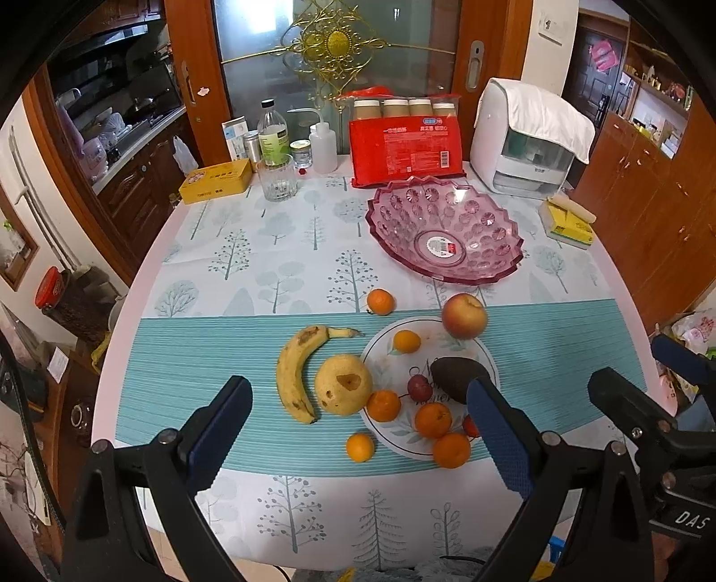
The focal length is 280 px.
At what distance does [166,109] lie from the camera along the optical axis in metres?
1.258

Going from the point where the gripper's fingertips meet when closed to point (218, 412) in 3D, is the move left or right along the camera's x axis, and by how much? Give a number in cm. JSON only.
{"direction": "left", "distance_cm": 4.8}

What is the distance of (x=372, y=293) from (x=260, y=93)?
634mm

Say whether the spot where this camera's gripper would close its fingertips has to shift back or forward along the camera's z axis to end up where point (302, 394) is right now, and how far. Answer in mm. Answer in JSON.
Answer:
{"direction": "forward", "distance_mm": 189}

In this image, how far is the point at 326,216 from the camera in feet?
1.755

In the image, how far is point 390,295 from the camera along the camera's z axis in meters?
0.389

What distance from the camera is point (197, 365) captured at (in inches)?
14.15

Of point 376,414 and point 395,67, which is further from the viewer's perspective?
point 395,67

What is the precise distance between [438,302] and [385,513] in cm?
31.5

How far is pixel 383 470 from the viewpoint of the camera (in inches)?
11.33

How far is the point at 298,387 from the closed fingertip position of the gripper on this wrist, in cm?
21.5

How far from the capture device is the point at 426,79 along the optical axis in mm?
545

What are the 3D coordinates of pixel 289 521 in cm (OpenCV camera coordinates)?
(-8.0, 26.4, 24.8)

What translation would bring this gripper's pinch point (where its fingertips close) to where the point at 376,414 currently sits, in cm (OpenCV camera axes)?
(2.4, 9.5, 17.2)

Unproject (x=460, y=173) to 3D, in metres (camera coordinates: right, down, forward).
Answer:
(0.271, -0.337, 0.625)

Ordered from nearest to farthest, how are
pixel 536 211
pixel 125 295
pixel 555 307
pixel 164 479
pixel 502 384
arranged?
pixel 164 479 < pixel 502 384 < pixel 555 307 < pixel 536 211 < pixel 125 295

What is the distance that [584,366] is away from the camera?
0.348 m

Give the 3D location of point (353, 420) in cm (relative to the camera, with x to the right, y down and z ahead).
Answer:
(-0.4, 14.7, 32.4)

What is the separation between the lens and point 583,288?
1.441 feet

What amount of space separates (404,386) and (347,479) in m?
0.143

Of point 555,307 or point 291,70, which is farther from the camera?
point 291,70

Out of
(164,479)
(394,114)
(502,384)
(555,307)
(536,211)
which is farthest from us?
(536,211)

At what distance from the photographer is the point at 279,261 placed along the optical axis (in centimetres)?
46.8

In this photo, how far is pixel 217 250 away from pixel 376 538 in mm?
545

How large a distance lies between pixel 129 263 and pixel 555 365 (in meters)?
1.636

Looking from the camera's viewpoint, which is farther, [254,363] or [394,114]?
[394,114]

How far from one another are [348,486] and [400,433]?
0.094 m
